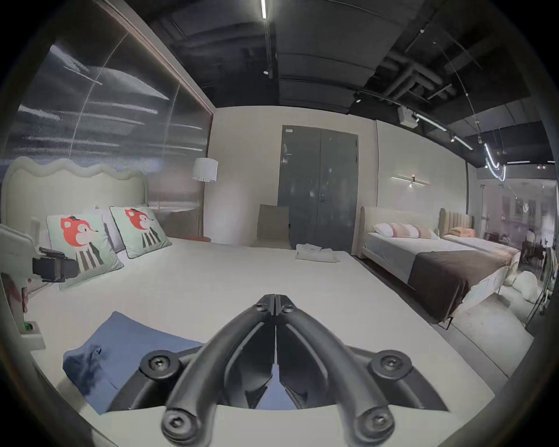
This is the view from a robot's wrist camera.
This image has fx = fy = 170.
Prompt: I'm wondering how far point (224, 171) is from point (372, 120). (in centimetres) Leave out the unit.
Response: 313.8

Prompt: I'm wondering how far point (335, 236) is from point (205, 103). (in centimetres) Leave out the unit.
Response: 341.9

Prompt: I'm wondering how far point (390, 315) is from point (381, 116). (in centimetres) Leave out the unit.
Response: 383.4

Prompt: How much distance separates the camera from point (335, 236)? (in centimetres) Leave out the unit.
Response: 293.9

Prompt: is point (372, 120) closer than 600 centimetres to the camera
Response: yes

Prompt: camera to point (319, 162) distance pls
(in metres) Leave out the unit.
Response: 2.770

